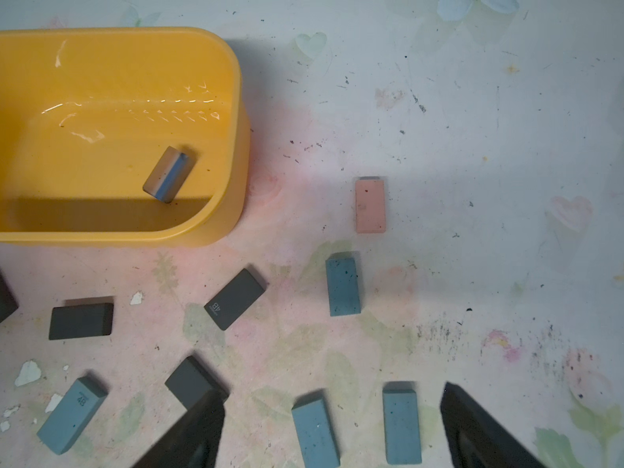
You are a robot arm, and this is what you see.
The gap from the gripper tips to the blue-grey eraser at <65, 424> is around 24.0 centimeters.
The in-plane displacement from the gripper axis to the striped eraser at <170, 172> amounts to 13.8 centimeters to the left and 3.6 centimeters up.
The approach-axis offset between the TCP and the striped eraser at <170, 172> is 17.3 centimeters.
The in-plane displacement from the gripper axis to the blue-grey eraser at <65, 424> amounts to 20.0 centimeters to the left and 11.7 centimeters down.
